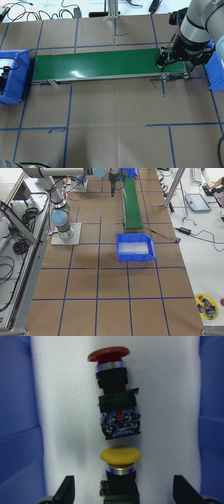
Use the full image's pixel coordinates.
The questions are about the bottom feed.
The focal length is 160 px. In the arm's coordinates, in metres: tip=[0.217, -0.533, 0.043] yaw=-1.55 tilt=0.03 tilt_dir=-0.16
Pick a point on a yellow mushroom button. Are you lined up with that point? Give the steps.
Yellow mushroom button: pixel (120, 457)
Spot straight below the gripper: (125, 478)
Gap right in the picture: about -0.004 m
Gap up in the picture: about 0.024 m
Picture right, in the arm's axes = (cos(yaw), sin(yaw)) = (cos(-1.55), sin(-1.55)) = (0.021, -1.000)
Picture up, in the arm's axes = (-sin(yaw), cos(yaw)) = (1.000, 0.021)
Move = gap right * picture right + gap up * picture up = -0.004 * (0.021, -1.000) + 0.024 * (1.000, 0.021) = (0.024, 0.005) m
New position = tip + move = (0.217, -0.533) + (0.024, 0.005) = (0.241, -0.528) m
Distance to move = sqrt(0.024^2 + 0.005^2) = 0.025 m
Lined up (within 0.02 m)? 0.025 >= 0.02, so no
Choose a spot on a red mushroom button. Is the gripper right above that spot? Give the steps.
Red mushroom button: pixel (108, 355)
Spot straight below the gripper: (125, 478)
Gap right in the picture: about -0.013 m
Gap up in the picture: about 0.113 m
Picture right, in the arm's axes = (cos(yaw), sin(yaw)) = (cos(-1.55), sin(-1.55)) = (0.021, -1.000)
Picture up, in the arm's axes = (-sin(yaw), cos(yaw)) = (1.000, 0.021)
Move = gap right * picture right + gap up * picture up = -0.013 * (0.021, -1.000) + 0.113 * (1.000, 0.021) = (0.113, 0.015) m
New position = tip + move = (0.217, -0.533) + (0.113, 0.015) = (0.330, -0.518) m
Distance to move = sqrt(0.113^2 + 0.015^2) = 0.114 m
Lined up (within 0.02 m)? 0.114 >= 0.02, so no
